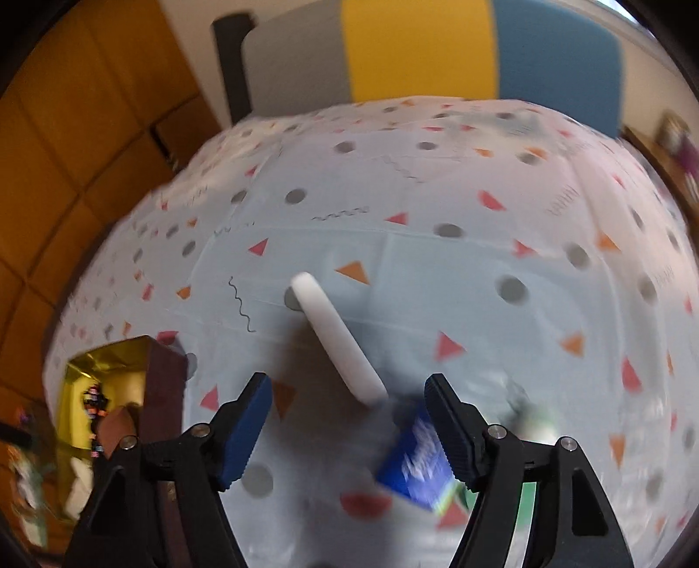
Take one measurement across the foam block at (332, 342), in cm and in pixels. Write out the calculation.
Real size ~ 1.9 cm
Edges: (323, 348), (349, 332)
Apparent size = sqrt((349 - 323)**2 + (348 - 332)**2) = 31 px
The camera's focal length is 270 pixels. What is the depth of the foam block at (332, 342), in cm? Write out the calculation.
Depth = focal length * real size / apparent size = 270 * 1.9 / 31 = 16.5 cm
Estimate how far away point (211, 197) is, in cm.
40.7
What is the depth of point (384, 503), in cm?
15.6
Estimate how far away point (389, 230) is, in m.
0.285
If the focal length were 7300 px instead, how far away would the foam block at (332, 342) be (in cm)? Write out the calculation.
Depth = focal length * real size / apparent size = 7300 * 1.9 / 31 = 447.4 cm
